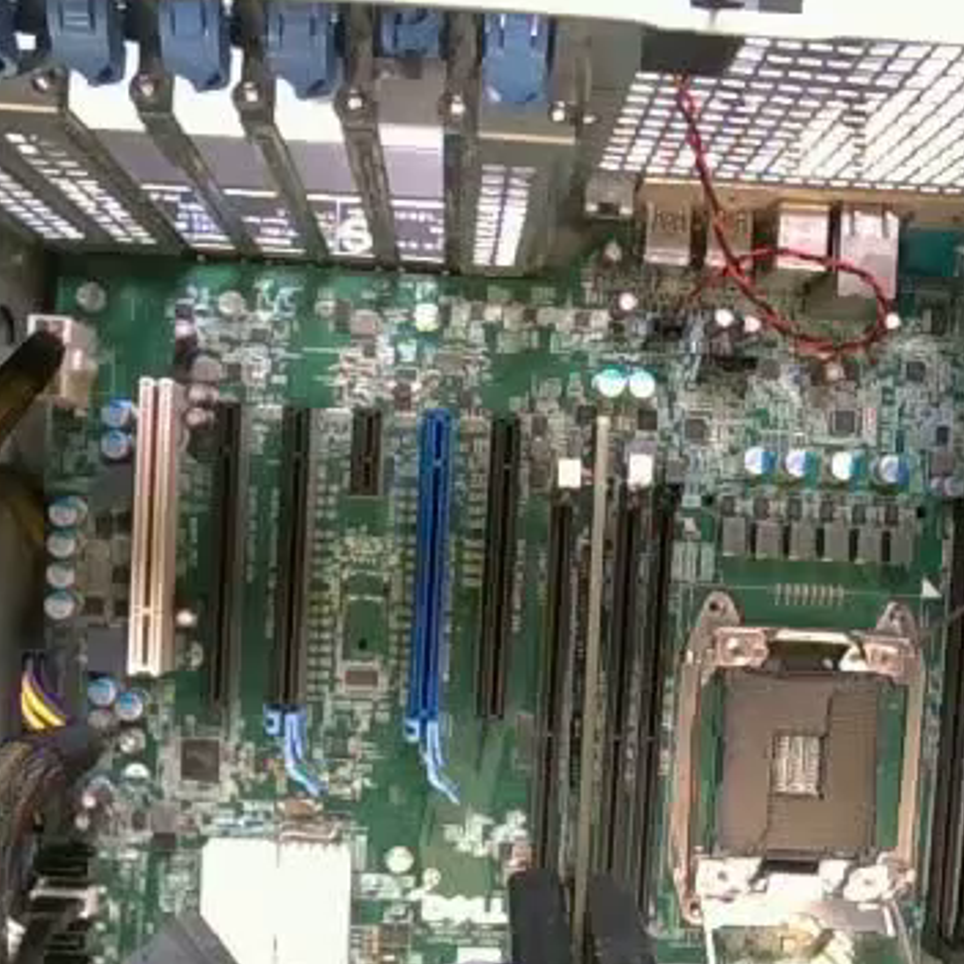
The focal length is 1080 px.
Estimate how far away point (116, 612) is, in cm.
32.0
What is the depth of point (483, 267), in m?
0.312
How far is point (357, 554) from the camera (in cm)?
32.4
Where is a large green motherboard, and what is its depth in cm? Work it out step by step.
Location: (650, 466)
Opposite edges: (45, 605), (926, 624)
Size in the image = √((926 − 45)² + (624 − 605)²) = 881 px
True size ≈ 26.4 cm
Distance = focal length × true size ÷ size in the image = 1080 × 26.4 ÷ 881 = 32.4 cm
